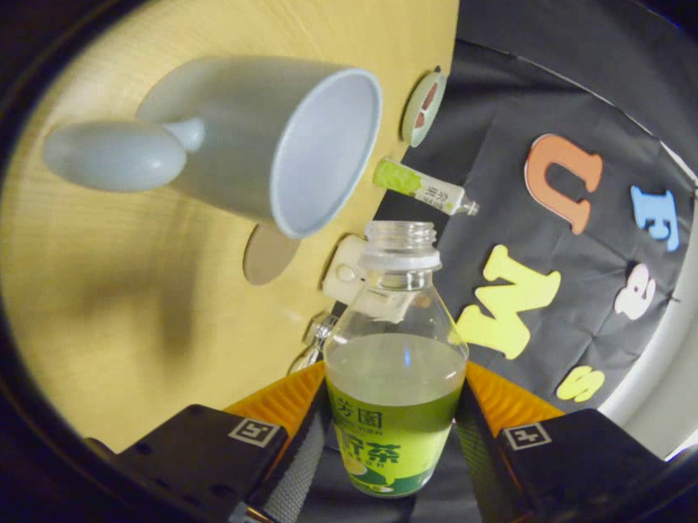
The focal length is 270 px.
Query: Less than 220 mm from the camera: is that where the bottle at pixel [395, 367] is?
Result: Yes.
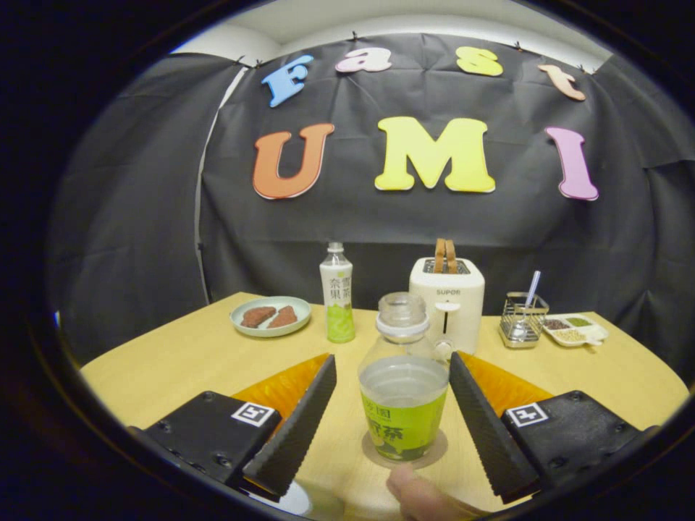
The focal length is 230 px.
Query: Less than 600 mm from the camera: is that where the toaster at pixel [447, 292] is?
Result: Yes.
